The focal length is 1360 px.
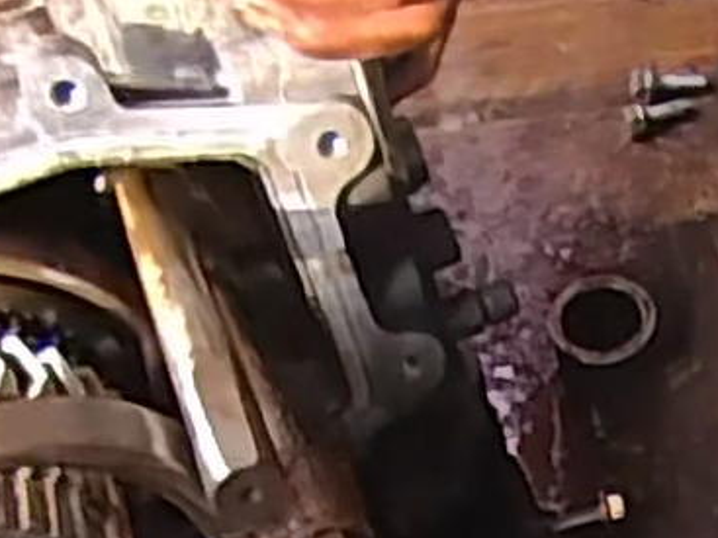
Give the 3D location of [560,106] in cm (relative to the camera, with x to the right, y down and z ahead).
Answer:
(8.9, -7.2, 59.8)

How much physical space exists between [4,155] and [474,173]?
25.7 cm

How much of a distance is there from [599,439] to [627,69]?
0.20m

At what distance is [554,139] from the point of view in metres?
0.59

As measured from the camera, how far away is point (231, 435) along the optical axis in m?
0.29

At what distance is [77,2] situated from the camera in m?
0.40

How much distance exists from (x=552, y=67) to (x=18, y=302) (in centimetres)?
31.3

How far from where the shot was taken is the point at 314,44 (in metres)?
0.34

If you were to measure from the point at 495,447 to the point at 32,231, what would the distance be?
17.9 centimetres

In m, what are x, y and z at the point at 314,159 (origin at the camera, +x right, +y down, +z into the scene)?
(-0.011, -0.030, 0.383)

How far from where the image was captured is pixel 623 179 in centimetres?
56.1

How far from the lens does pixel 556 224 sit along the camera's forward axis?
0.55 metres

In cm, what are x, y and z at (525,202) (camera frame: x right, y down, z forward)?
(6.9, -2.8, 56.4)

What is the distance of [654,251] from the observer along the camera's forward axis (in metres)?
0.53

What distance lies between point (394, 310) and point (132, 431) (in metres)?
0.14

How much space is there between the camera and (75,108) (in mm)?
361

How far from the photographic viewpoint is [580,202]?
558mm
